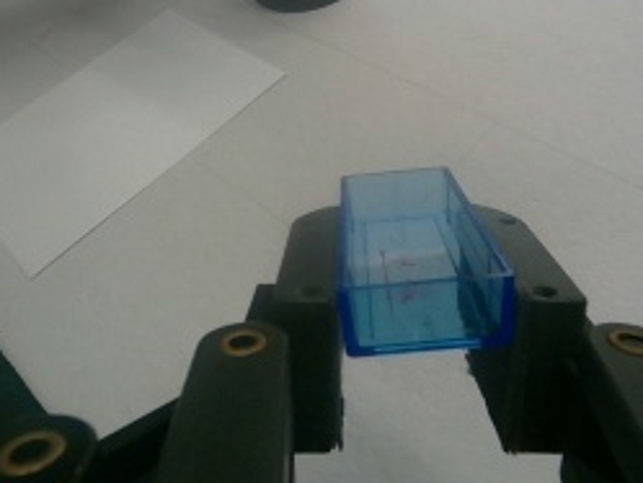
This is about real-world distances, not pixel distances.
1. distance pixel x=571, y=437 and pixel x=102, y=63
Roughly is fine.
31 centimeters
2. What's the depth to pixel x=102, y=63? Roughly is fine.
31 centimeters
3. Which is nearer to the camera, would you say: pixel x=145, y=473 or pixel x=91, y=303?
pixel x=145, y=473
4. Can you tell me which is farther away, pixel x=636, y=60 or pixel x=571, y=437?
pixel x=636, y=60
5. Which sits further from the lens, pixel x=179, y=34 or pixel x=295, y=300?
pixel x=179, y=34
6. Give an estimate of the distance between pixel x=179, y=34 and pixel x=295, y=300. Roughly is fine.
28 centimeters
